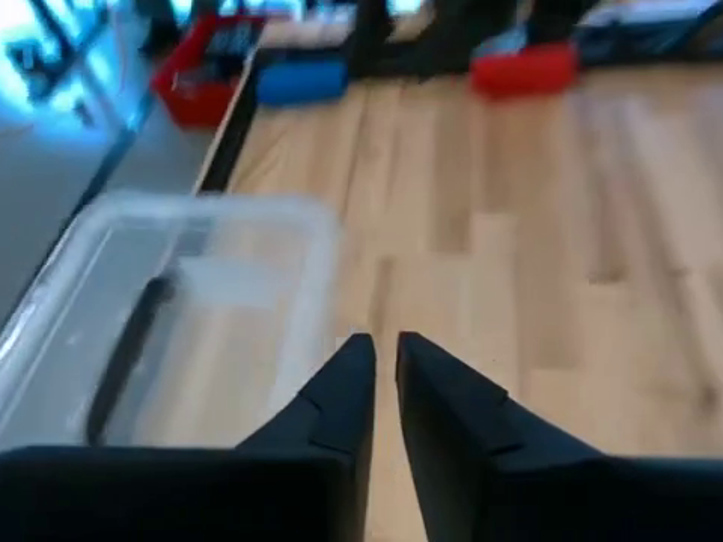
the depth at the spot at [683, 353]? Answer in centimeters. 38.0 centimeters
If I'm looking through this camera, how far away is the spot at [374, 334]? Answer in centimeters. 42.1 centimeters
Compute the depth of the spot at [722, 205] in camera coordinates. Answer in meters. 0.451 meters
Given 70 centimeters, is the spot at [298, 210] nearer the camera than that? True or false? true
